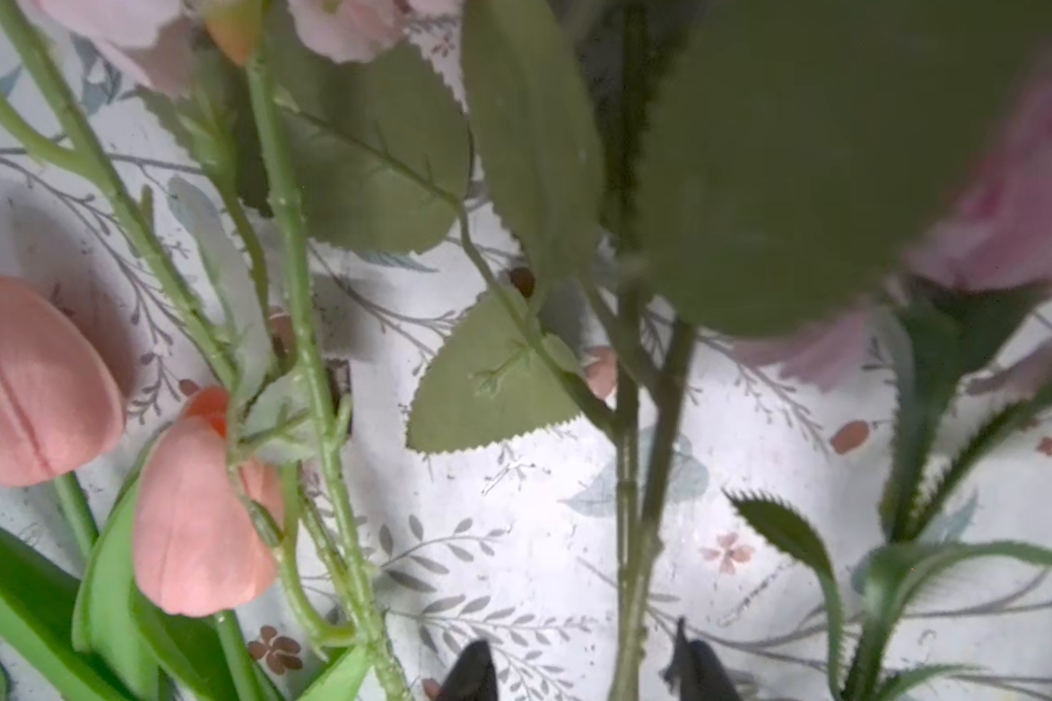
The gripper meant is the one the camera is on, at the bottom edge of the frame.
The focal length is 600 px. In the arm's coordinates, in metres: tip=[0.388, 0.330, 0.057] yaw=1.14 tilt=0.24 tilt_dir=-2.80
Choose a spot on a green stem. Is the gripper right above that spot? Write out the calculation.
Green stem: at (628, 549)
Going straight down, the gripper lands at: (630, 519)
Offset right in the picture ~ 0.000 m
Offset up in the picture ~ -0.008 m
Picture right, in the arm's axes = (cos(yaw), sin(yaw)) = (cos(1.14), sin(1.14)) = (0.418, 0.909)
Picture up, in the arm's axes = (-sin(yaw), cos(yaw)) = (-0.909, 0.418)
Move = offset right * picture right + offset up * picture up = 0.000 * (0.418, 0.909) + (-0.008) * (-0.909, 0.418) = (0.007, -0.003) m
New position = tip + move = (0.388, 0.330) + (0.007, -0.003) = (0.395, 0.327) m
Length of the move = sqrt(0.007**2 + (-0.003)**2) = 0.008 m
Lined up (within 0.02 m)? 0.008 < 0.02, so yes
